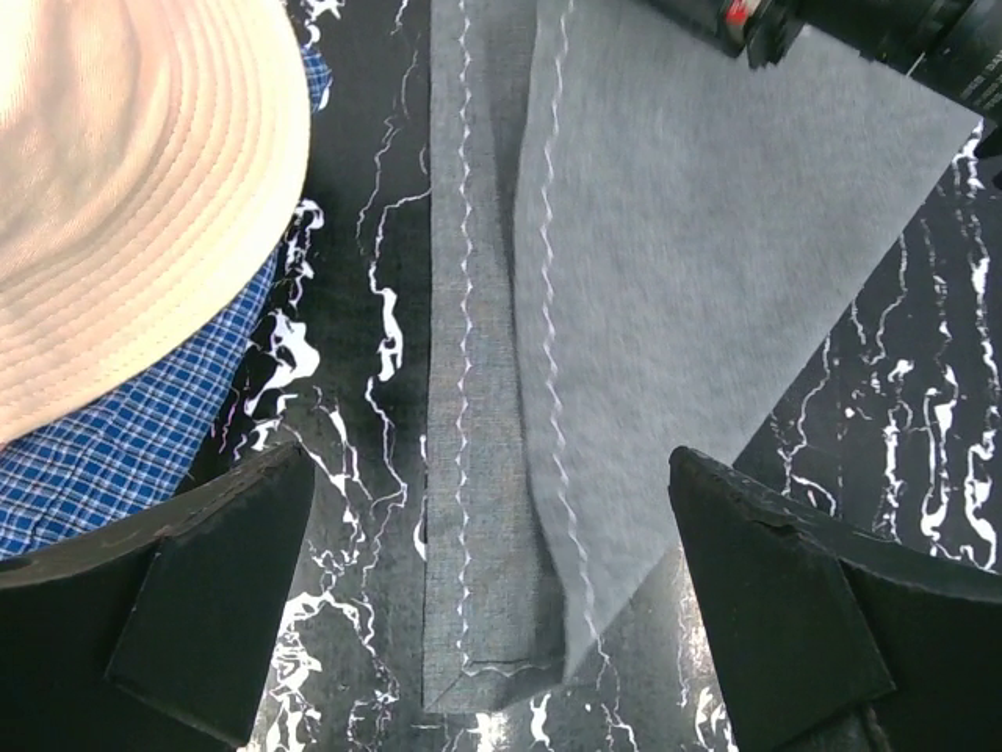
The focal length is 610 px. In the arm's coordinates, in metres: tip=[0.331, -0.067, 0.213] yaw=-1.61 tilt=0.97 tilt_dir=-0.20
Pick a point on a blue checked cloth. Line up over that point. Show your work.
Blue checked cloth: pixel (141, 439)
Spot straight below the gripper: (416, 445)
Gap right in the picture: about -0.108 m
Gap up in the picture: about 0.004 m
Picture right, in the arm's axes = (cos(yaw), sin(yaw)) = (cos(-1.61), sin(-1.61)) = (-0.039, -0.999)
Picture up, in the arm's axes = (-sin(yaw), cos(yaw)) = (0.999, -0.039)
Move = gap right * picture right + gap up * picture up = -0.108 * (-0.039, -0.999) + 0.004 * (0.999, -0.039) = (0.008, 0.108) m
New position = tip + move = (0.331, -0.067) + (0.008, 0.108) = (0.339, 0.041) m
Length of the move = sqrt(0.008^2 + 0.108^2) = 0.108 m
Lined up to begin with (within 0.02 m)? 0.108 >= 0.02, so no
